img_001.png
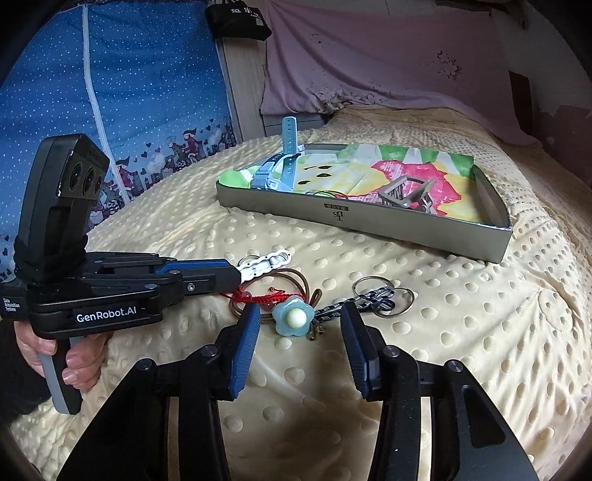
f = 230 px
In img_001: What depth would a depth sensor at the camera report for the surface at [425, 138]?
55.7 cm

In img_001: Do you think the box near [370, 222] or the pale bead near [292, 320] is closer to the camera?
The pale bead

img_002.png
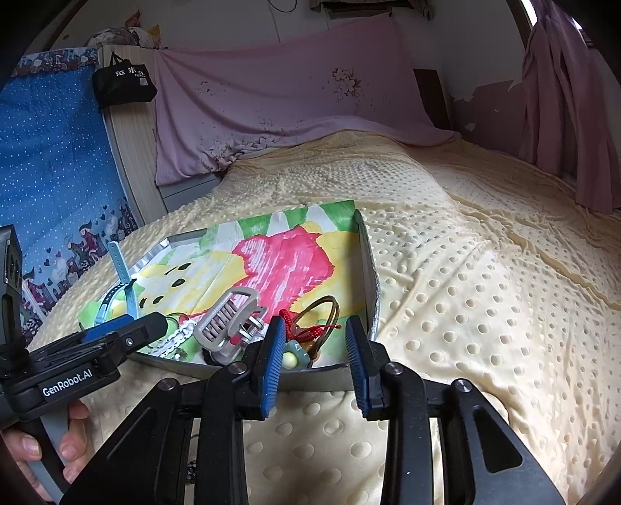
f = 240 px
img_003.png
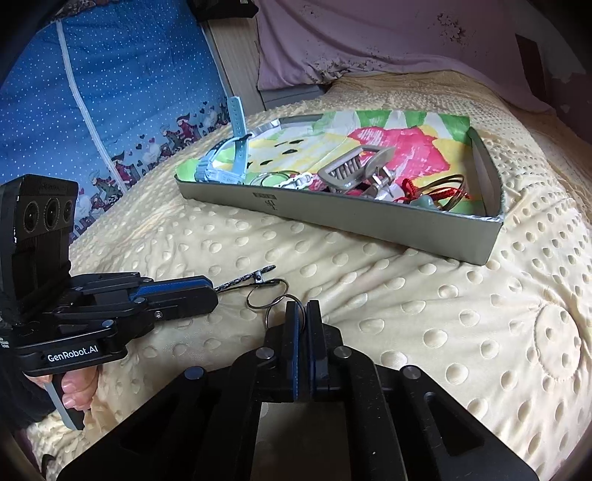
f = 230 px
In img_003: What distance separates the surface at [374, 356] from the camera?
8.5 cm

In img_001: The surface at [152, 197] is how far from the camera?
37.3 cm

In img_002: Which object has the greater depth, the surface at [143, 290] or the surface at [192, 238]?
The surface at [192, 238]

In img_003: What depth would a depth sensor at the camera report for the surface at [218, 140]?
46.0 cm

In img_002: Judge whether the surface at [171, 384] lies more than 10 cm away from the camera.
Nope

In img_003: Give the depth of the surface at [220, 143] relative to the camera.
21.8 cm

